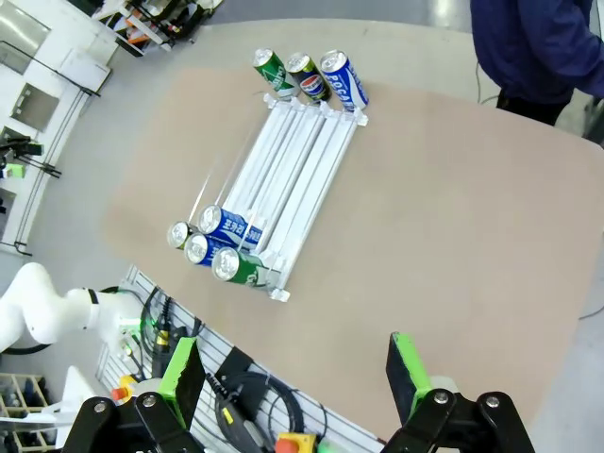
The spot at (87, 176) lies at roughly 280 cm from the camera.
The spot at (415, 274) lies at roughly 52 cm from the camera.
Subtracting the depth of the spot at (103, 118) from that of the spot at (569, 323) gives -255 cm.
